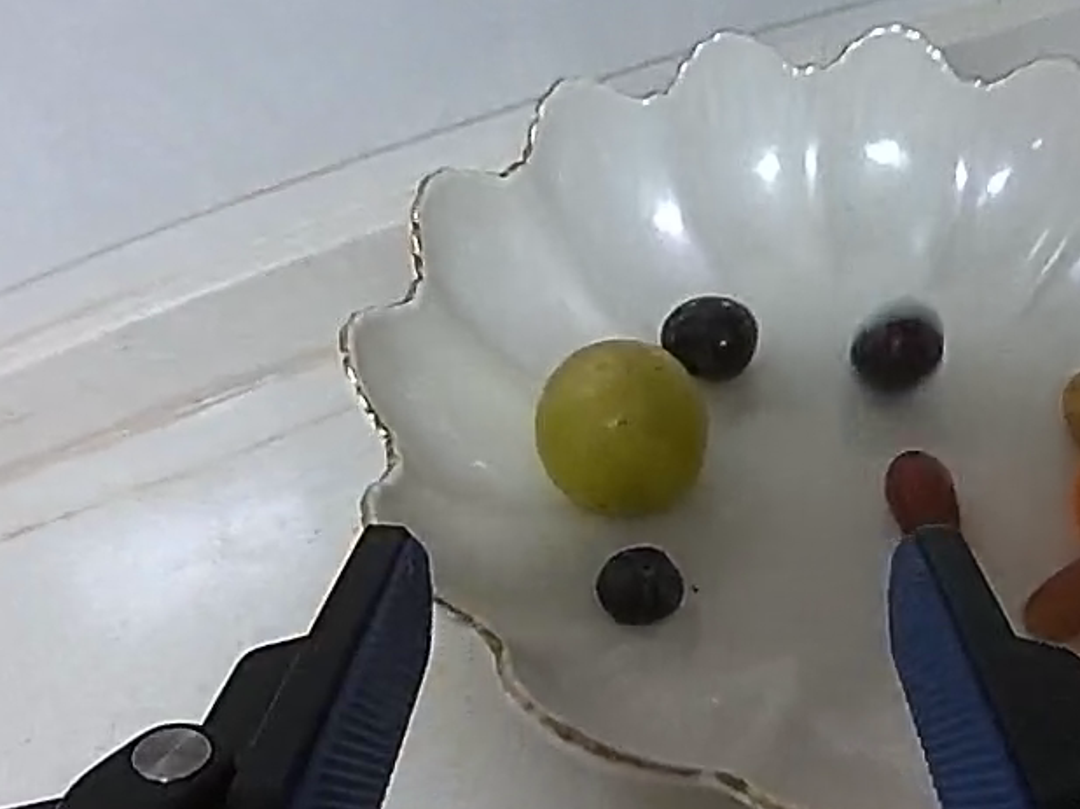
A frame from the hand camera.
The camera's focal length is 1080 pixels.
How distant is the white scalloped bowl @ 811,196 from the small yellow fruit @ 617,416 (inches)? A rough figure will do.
~5 inches.
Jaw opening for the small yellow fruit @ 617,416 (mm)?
~47 millimetres.
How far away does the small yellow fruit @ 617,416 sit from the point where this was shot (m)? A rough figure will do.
~0.28 metres.
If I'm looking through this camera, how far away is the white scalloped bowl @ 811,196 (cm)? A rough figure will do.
~38 centimetres.
